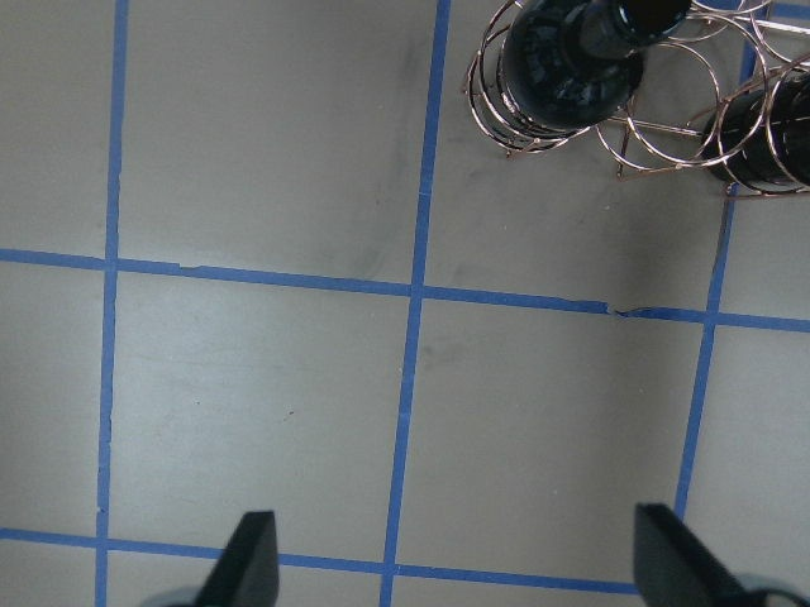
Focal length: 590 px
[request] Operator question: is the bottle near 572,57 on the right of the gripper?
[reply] Yes
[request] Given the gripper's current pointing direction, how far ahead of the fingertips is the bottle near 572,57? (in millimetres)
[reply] 120
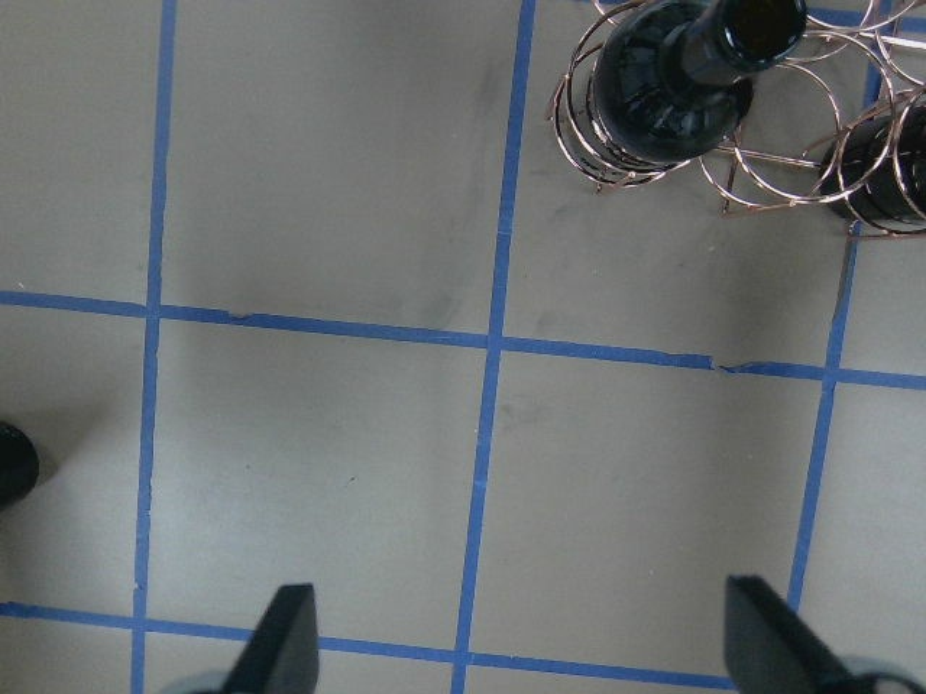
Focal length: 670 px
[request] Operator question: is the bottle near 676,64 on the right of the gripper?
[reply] Yes
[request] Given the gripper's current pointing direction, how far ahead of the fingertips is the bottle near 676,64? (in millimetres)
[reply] 113
